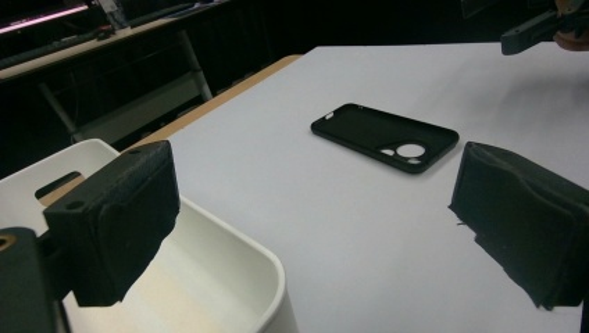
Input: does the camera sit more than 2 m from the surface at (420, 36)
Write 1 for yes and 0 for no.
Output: 0
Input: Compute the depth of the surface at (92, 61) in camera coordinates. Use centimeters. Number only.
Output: 99.2
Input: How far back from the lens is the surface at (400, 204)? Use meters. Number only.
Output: 0.268
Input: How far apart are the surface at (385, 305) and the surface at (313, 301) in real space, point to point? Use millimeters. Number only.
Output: 49
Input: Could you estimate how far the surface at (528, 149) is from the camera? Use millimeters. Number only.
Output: 292
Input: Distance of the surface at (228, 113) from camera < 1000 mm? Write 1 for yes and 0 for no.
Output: 1
